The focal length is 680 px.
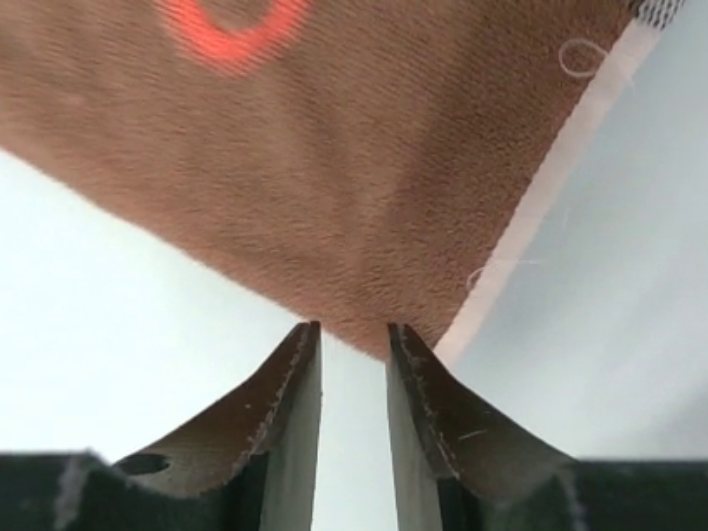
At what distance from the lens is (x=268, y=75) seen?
161mm

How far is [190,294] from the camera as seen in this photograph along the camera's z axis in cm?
21.5

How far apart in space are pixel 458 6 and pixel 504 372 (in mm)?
107

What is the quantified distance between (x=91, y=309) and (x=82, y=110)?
80 millimetres

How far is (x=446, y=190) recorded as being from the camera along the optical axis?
0.554ft

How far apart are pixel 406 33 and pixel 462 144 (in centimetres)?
2.9

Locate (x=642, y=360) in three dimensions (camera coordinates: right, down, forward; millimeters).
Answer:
(83, 27, 192)

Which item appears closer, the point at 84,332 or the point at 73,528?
the point at 73,528

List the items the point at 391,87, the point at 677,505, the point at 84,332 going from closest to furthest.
the point at 677,505, the point at 391,87, the point at 84,332

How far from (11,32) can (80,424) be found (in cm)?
14.3

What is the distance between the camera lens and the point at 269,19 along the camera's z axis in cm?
15.5

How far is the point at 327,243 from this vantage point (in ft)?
0.583

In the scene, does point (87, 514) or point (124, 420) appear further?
point (124, 420)

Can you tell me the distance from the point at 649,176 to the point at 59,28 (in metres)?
0.153

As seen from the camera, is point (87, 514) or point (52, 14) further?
point (52, 14)

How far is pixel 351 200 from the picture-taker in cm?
17.1

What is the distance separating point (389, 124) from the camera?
0.162m

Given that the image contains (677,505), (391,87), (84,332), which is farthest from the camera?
(84,332)

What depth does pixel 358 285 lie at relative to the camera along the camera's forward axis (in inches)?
7.14

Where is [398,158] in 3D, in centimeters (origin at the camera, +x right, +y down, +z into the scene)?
(1.1, -2.7, 16.6)

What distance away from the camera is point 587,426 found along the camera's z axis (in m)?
0.204

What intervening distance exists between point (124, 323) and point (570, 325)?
0.144 m

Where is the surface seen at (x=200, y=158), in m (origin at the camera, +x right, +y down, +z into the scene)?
(-0.039, -0.028, 0.172)
